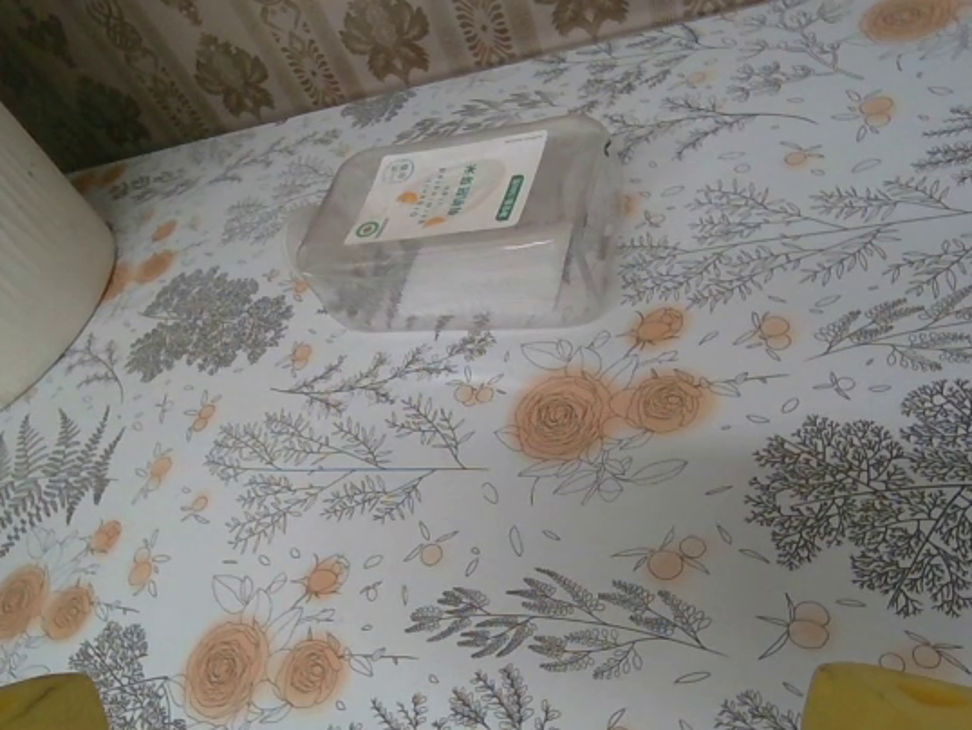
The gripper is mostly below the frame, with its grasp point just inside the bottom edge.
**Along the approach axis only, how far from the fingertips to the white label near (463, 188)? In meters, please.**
0.261

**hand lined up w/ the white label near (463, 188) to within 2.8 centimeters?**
no

